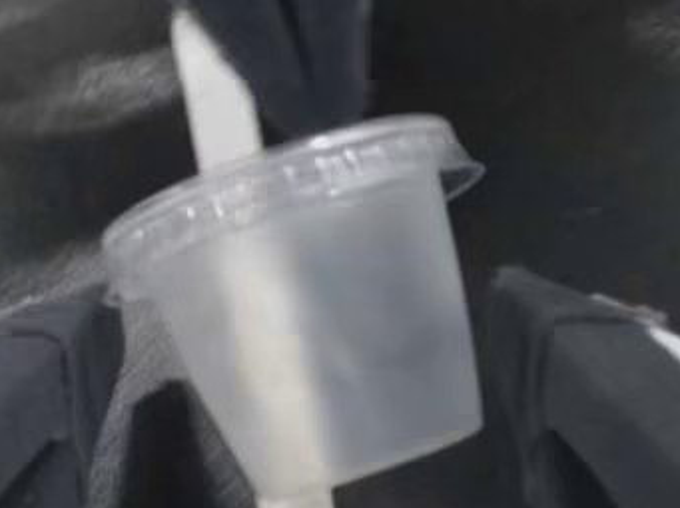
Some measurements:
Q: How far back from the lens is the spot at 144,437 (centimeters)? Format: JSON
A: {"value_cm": 15.6}
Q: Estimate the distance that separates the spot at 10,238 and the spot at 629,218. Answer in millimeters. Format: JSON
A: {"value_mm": 81}
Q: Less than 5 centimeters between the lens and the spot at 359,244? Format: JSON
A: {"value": false}
